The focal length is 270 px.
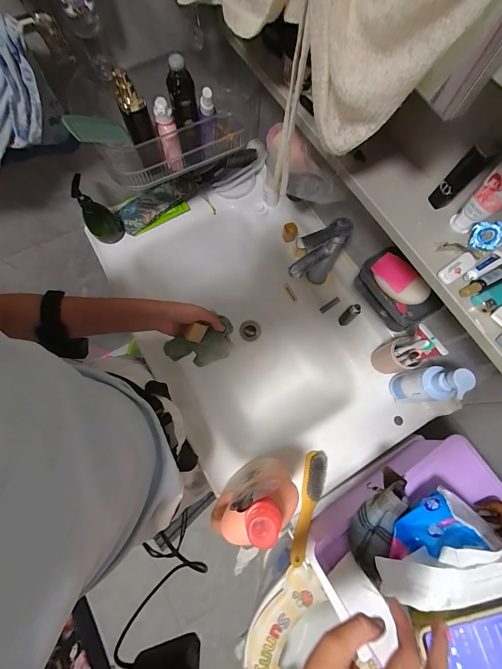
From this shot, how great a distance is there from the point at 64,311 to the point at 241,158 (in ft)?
1.82

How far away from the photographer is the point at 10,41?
32.8cm

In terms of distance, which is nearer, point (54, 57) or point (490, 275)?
point (490, 275)

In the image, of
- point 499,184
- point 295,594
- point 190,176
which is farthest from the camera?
point 295,594

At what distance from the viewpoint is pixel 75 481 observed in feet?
0.77

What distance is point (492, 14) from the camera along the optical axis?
177 mm

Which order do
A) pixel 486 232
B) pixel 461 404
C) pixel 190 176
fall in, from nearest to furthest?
pixel 486 232
pixel 461 404
pixel 190 176

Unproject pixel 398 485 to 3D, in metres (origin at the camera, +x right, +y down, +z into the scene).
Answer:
(0.215, 0.220, 0.395)

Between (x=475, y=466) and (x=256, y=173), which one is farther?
(x=256, y=173)

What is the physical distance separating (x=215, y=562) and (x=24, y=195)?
1450 mm

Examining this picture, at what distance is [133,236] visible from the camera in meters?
0.66

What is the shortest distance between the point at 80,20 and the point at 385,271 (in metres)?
0.56

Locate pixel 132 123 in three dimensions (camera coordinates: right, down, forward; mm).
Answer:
(-189, -338, 434)

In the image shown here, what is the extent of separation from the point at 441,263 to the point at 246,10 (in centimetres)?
36.0

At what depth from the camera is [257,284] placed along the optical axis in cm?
72.3

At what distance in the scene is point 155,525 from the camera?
1.161 feet

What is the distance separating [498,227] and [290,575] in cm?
97.0

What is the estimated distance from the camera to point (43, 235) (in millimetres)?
652

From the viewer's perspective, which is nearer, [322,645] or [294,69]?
[322,645]

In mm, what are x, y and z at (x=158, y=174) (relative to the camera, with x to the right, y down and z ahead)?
(-174, -302, 510)

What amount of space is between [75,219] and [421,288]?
2.506 feet

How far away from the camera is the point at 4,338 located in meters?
0.24

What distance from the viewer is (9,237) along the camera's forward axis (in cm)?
61.3
